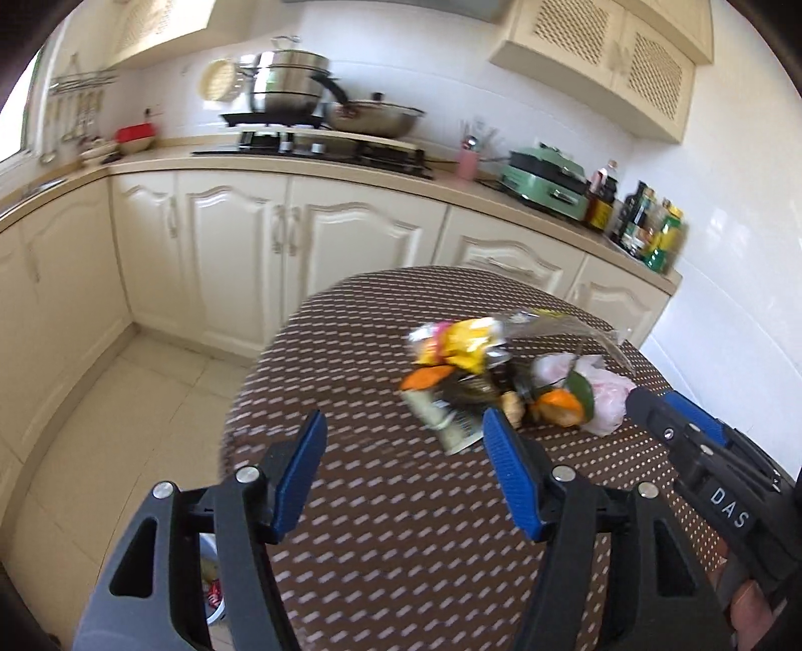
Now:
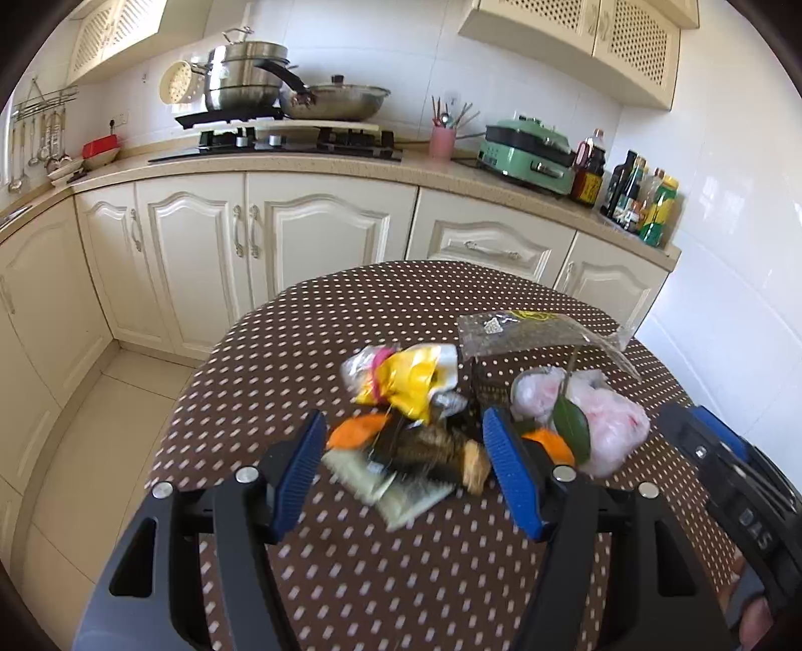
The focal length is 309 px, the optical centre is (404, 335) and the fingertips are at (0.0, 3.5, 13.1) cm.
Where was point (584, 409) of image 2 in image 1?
[589, 381]
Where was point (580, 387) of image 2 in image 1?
[586, 366]
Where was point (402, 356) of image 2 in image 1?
[461, 324]
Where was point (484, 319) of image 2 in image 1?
[511, 315]
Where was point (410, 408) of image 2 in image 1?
[467, 363]
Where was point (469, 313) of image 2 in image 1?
[498, 311]
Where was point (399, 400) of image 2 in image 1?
[457, 359]
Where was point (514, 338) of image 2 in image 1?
[535, 328]
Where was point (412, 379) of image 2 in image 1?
[470, 340]
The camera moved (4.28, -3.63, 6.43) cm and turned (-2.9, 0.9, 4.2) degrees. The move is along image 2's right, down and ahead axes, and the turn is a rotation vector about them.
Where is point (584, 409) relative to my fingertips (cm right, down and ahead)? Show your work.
Match in image 1: (589, 381)
Lens distortion: too large to triangulate
Estimated depth ≈ 19.3 cm
Right of the camera ≈ 13.1 cm
Down from the camera ≈ 5.4 cm
From the fingertips = (right, down, depth) - fingertips = (13.1, 5.4, 19.3) - (0.0, 3.5, 13.1) = (13.1, 1.9, 6.2) cm
Between the fingers? no
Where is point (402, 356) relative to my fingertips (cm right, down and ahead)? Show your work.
Match in image 1: (461, 324)
Lens distortion: small
Without the rotation = (461, 324) rotated by (2.9, -0.9, -4.2) degrees = (455, 304)
Parallax in x = 455 - 402 = 53 px
Pixels from centre = 455 - 404 = 51 px
Depth = (focal length · move right - pixels from centre · move ahead) / parallax = (309 · 4.28 - 51 · 6.43) / 53 = (1322.52 - 327.93) / 53 = 994.59 / 53 = 18.8 cm
Right of the camera = (x - centre x) · depth / focal length = (402 - 404) · 18.8 / 309 = -0.1 cm
Down from the camera = (y - centre y) · depth / focal length = (356 - 335) · 18.8 / 309 = 1.3 cm
From the fingertips = (right, down, depth) - fingertips = (-0.1, 1.3, 18.8) - (0.0, 3.5, 13.1) = (-0.1, -2.2, 5.7) cm
Between the fingers? no
